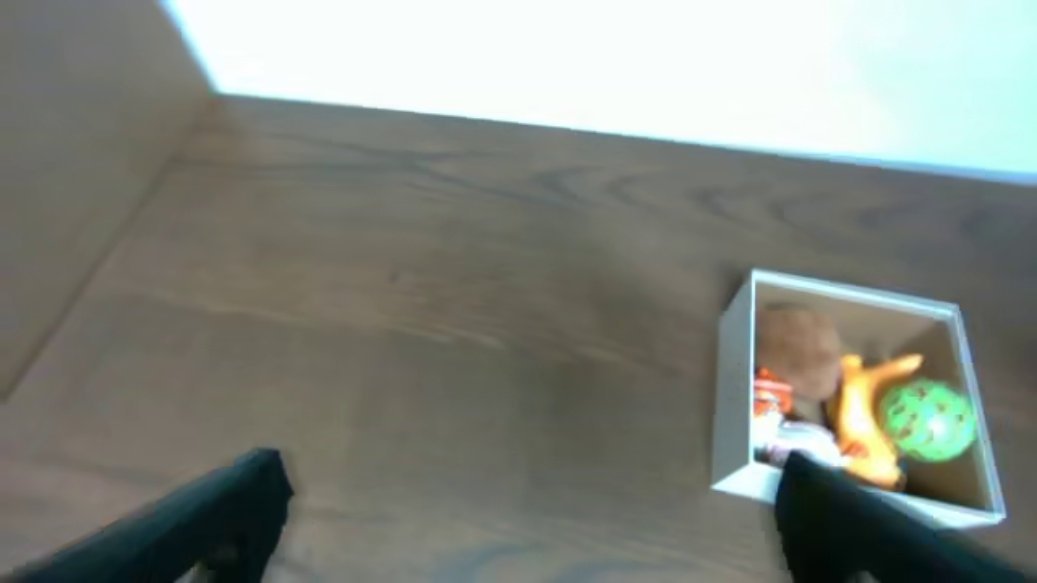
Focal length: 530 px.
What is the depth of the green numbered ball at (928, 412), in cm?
43.2
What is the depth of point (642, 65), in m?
0.638
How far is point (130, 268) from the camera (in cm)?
63.0
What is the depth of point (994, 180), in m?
0.689
